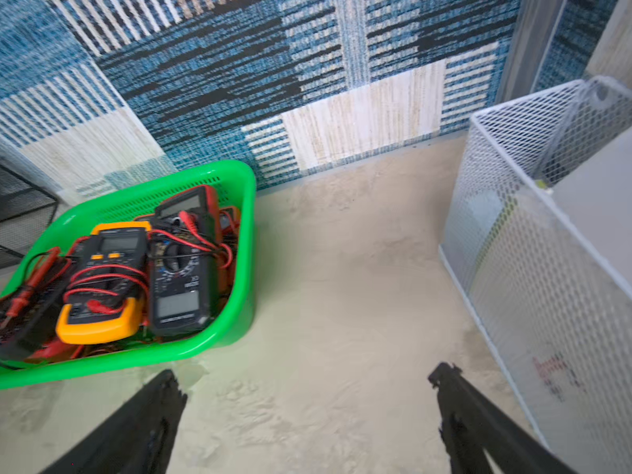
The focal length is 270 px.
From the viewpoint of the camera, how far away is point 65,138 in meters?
0.41

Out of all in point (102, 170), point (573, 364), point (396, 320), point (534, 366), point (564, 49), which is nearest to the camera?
point (573, 364)

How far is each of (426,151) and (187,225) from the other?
38.2 centimetres

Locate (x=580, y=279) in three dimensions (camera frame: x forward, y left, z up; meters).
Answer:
(0.149, -0.142, -0.021)

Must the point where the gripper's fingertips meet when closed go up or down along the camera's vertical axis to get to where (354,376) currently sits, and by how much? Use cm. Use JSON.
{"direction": "down", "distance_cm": 9.1}

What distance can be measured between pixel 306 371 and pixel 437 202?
27.8cm

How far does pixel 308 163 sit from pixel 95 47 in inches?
13.22

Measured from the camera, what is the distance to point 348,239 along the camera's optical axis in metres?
0.39

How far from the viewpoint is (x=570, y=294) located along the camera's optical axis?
15.7 centimetres

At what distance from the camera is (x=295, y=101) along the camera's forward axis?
0.42 meters

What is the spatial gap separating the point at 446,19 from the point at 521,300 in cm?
35.5

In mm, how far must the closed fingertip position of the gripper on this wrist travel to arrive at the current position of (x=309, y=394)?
227

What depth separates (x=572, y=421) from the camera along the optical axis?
0.18 metres

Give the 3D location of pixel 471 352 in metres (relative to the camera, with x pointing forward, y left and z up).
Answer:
(0.280, -0.159, -0.110)

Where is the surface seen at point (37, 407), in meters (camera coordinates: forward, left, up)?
(0.364, 0.395, -0.225)

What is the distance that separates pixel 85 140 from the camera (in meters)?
0.42

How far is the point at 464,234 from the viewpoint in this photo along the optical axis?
26.7 cm

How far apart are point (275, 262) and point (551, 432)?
322 millimetres

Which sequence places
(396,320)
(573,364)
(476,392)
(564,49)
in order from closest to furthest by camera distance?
1. (476,392)
2. (573,364)
3. (396,320)
4. (564,49)

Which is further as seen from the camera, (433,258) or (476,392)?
(433,258)

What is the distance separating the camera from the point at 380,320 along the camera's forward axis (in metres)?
0.32

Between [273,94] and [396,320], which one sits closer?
[396,320]

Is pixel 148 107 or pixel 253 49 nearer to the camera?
pixel 253 49

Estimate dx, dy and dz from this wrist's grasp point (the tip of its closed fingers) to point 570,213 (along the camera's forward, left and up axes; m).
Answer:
(0.066, -0.151, 0.063)

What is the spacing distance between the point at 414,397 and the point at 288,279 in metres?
0.20

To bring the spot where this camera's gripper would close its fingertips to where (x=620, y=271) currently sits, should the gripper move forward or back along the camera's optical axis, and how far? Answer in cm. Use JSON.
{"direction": "forward", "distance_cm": 4.3}

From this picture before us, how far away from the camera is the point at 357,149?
19.30 inches
